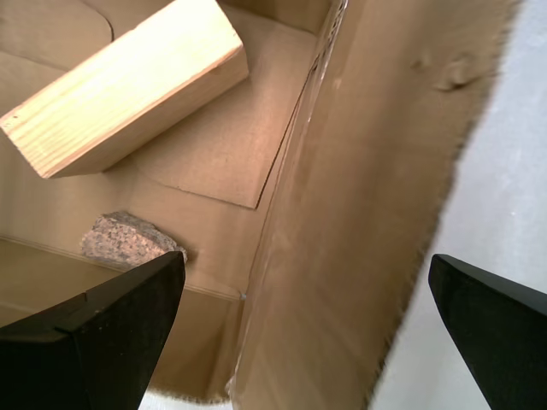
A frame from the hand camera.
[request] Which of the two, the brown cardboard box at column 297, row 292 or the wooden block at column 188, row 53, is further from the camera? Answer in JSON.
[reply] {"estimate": "wooden block"}
